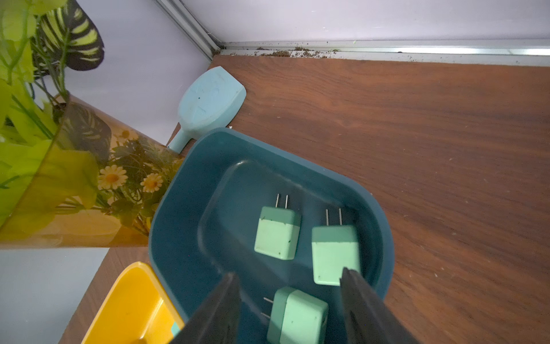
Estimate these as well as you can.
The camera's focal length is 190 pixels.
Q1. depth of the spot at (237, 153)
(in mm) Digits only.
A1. 266

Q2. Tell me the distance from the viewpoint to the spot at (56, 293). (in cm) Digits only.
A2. 35.6

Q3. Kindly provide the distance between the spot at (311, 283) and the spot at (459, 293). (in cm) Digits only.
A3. 11.8

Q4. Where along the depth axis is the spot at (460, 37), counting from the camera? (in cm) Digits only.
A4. 19.9

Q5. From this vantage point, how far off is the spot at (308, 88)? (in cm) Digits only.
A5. 30.0

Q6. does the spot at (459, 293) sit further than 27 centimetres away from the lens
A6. No

